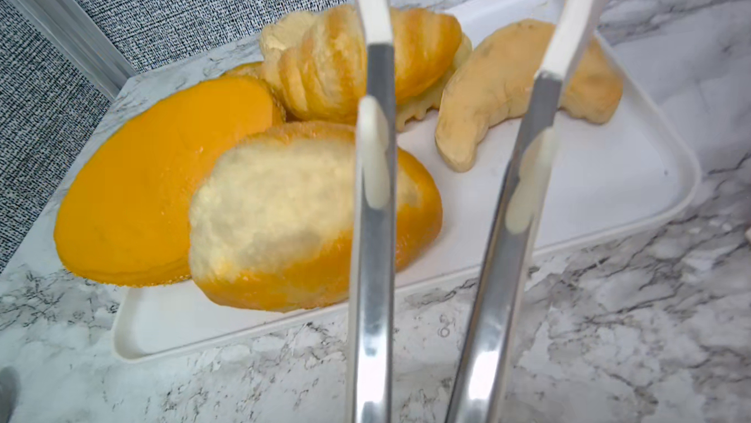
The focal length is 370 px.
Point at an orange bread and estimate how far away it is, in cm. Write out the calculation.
Position in the image: (120, 220)
Edge pixels: (99, 281), (221, 77)
Span in pixels = √((221 − 99)² + (281 − 77)²) = 238 px
Physical span ≈ 14.8 cm
Distance = focal length × physical span / span in pixels = 370 × 14.8 / 238 = 23.0 cm
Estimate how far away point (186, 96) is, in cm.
23.3
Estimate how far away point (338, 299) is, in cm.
20.7
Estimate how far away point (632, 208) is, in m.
0.208
